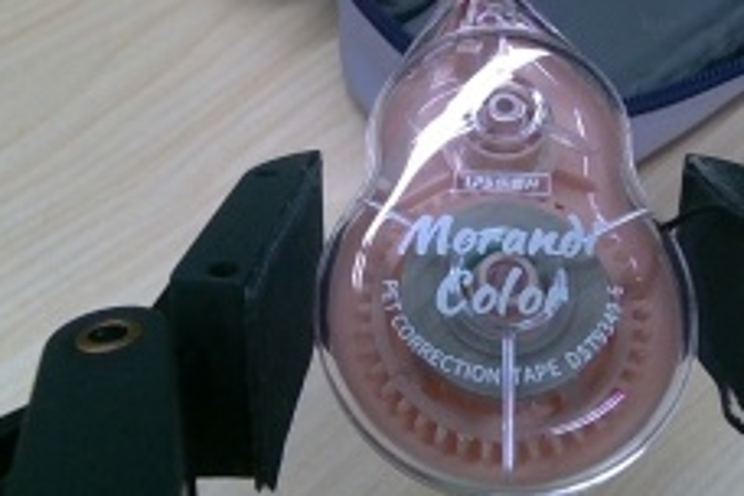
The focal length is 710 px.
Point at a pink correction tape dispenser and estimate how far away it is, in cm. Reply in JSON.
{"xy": [504, 272], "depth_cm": 7.9}
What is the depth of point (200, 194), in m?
0.216
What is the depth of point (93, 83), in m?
0.244
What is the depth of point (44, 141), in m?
0.230
